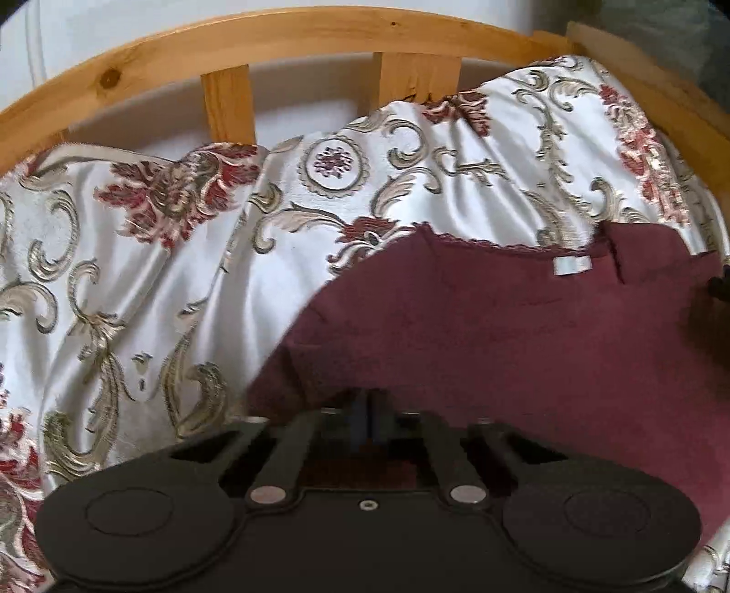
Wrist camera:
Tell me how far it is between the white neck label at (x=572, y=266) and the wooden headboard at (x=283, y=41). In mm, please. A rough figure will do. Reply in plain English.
The estimated distance from the wooden headboard at (x=283, y=41) to the white neck label at (x=572, y=266) is 317mm.
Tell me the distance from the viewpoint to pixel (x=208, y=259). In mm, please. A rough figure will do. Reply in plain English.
From the viewpoint of this photo, pixel (x=208, y=259) is 209mm away.
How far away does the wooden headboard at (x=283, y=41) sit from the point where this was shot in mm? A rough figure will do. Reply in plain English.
The camera sees the wooden headboard at (x=283, y=41) at a depth of 232mm.
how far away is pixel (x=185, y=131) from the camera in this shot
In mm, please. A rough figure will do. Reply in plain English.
Measured from the camera, pixel (x=185, y=131) is 258mm away.
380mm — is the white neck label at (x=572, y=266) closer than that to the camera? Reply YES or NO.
YES.
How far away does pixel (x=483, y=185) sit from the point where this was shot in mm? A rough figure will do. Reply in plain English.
The estimated depth of pixel (x=483, y=185) from the camera is 255mm.
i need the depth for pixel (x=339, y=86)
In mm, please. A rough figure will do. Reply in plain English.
Measured from the camera, pixel (x=339, y=86) is 312mm away.
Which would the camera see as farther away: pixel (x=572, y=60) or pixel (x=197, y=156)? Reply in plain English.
In this photo, of pixel (x=572, y=60) and pixel (x=197, y=156), the more distant one is pixel (x=572, y=60).
